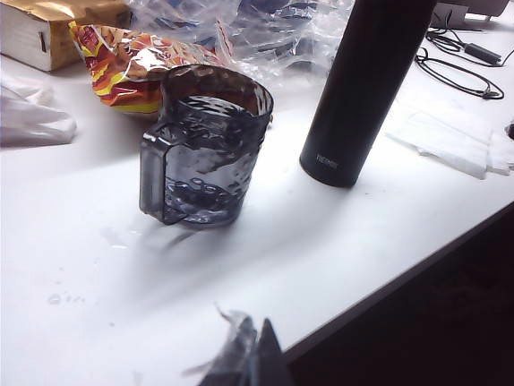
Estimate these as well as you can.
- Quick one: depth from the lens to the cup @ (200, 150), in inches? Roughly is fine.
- Somewhere near 10 inches.
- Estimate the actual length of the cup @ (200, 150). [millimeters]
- Around 119 millimeters long.
